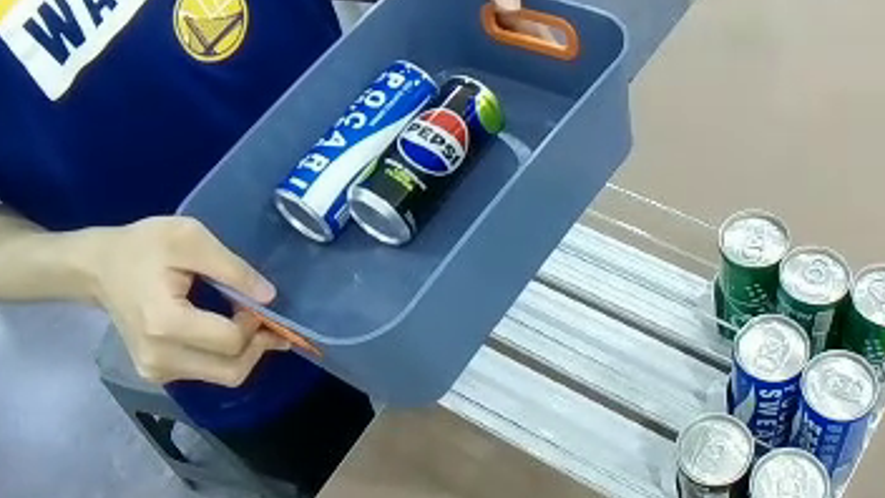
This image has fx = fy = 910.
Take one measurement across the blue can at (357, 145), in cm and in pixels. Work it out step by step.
Physical size ≈ 14.0 cm
Edges: (294, 228), (419, 66)
Size in the image = sqrt((419 - 294)^2 + (228 - 66)^2) = 205 px
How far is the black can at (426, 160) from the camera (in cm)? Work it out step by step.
Physical size ≈ 12.5 cm
Edges: (367, 229), (489, 89)
Size in the image = sqrt((489 - 367)^2 + (229 - 89)^2) = 186 px
Distance from the camera = focal length * physical size / size in the image = 910 * 12.5 / 186 = 61.2 cm
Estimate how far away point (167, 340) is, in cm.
48.9
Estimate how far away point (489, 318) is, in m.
0.53
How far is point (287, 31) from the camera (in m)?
0.65
